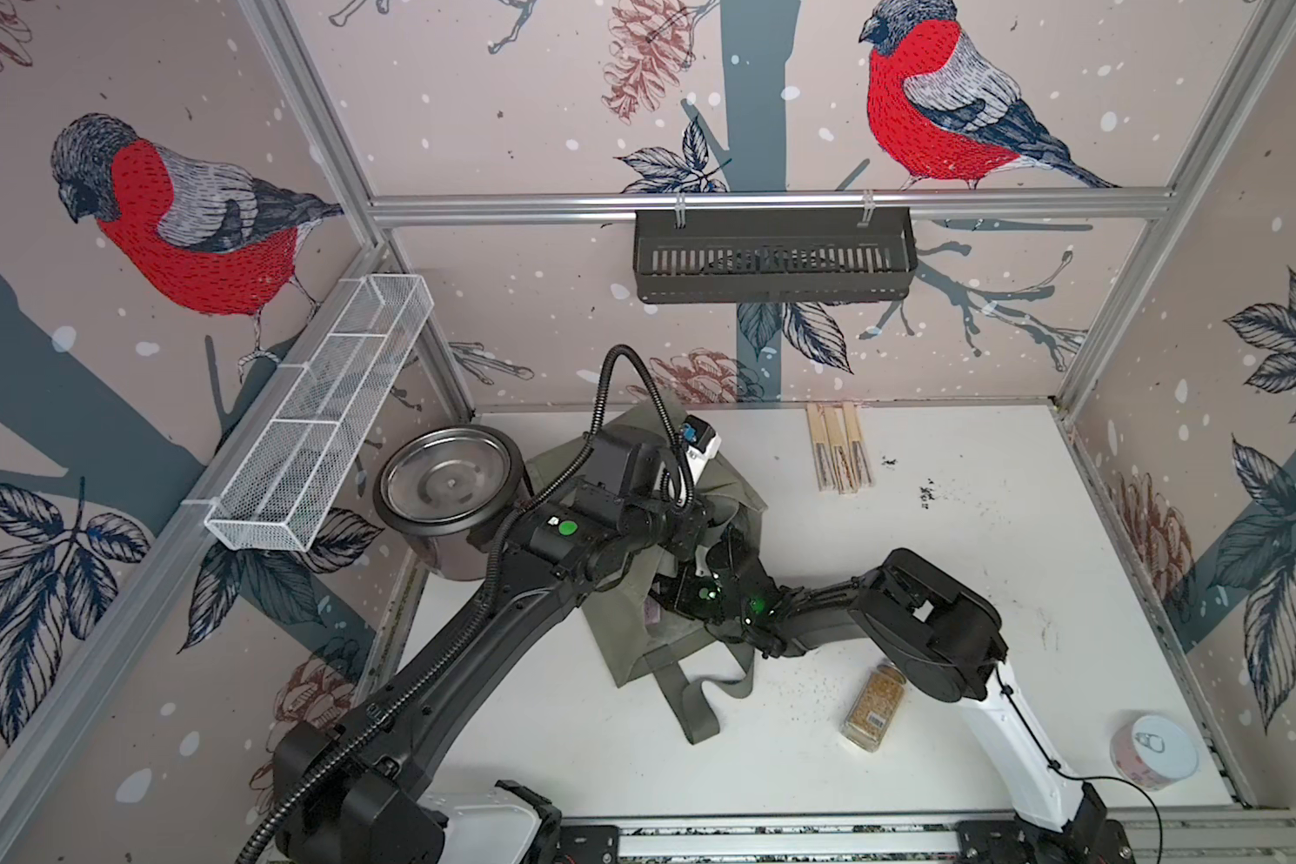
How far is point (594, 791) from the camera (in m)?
0.819
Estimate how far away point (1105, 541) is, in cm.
103.9
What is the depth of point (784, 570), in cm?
104.6
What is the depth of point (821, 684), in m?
0.889
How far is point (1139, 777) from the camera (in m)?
0.782
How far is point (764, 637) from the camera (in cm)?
79.4
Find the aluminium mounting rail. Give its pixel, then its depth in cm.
(1185, 856), 76.3 cm
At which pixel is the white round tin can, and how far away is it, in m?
(1147, 752), 0.774 m
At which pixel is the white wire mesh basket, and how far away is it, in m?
(344, 376), 0.845 m
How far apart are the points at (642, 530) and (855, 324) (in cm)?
68.6
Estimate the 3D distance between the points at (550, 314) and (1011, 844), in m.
1.040
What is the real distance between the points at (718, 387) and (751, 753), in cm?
67.7
